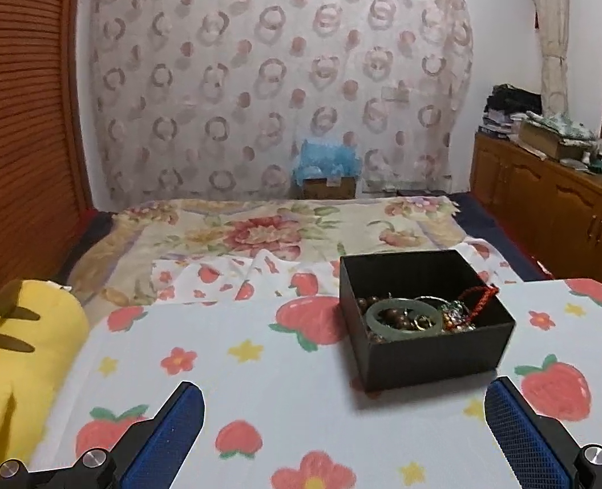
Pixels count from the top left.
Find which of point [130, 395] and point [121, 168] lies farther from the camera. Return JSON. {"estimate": "point [121, 168]"}
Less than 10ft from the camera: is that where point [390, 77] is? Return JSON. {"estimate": true}
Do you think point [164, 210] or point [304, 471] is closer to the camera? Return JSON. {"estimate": "point [304, 471]"}
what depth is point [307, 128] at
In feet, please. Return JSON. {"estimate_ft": 6.7}
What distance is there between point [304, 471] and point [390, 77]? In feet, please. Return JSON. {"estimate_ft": 6.9}
